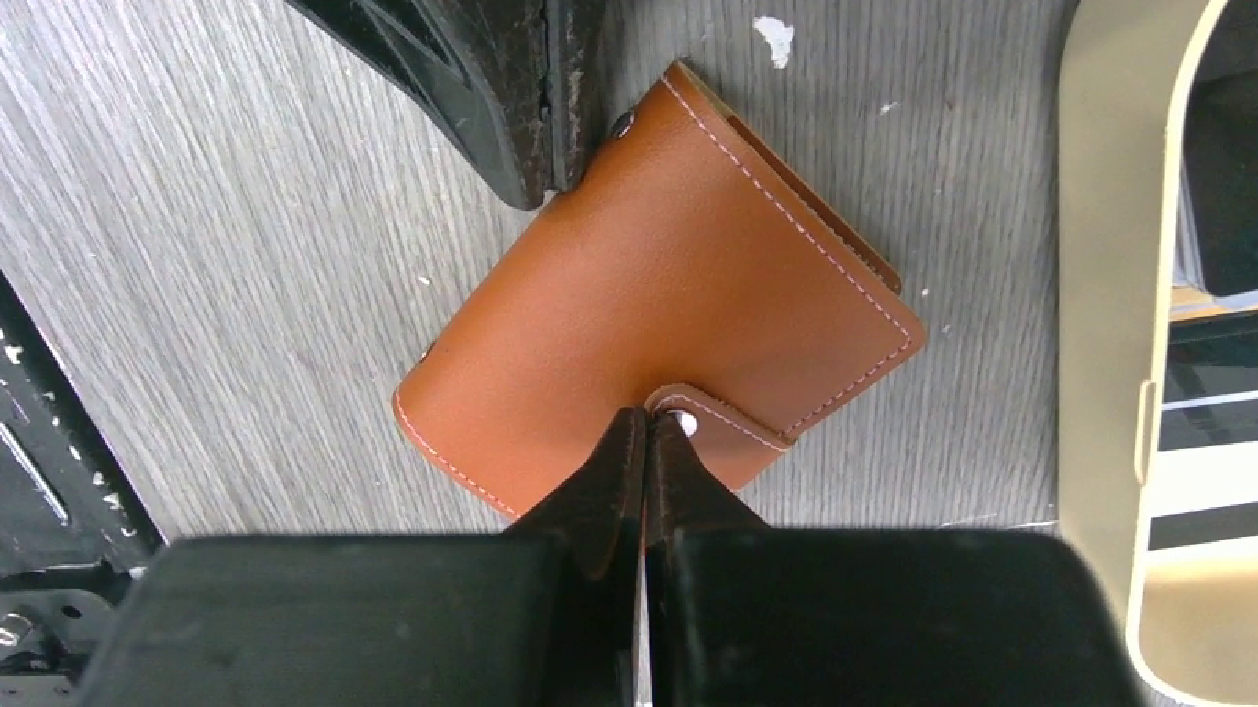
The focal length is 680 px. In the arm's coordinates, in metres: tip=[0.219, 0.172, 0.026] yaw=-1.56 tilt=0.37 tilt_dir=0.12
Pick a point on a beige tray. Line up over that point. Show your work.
Beige tray: at (1217, 605)
Spot straight below the gripper: (649, 361)
Gap right in the picture ≈ 0.155 m
Gap up in the picture ≈ -0.064 m
Picture right, in the arm's axes = (cos(yaw), sin(yaw)) = (cos(-1.56), sin(-1.56)) = (0.011, -1.000)
Picture up, in the arm's axes = (-sin(yaw), cos(yaw)) = (1.000, 0.011)
Move = gap right × picture right + gap up × picture up = 0.155 × (0.011, -1.000) + (-0.064) × (1.000, 0.011) = (-0.062, -0.156) m
New position = tip + move = (0.219, 0.172) + (-0.062, -0.156) = (0.157, 0.016) m
Length of the move = √((-0.062)² + (-0.156)²) = 0.168 m
Lined up before the move (within 0.02 m)? 0.168 ≥ 0.02, so no
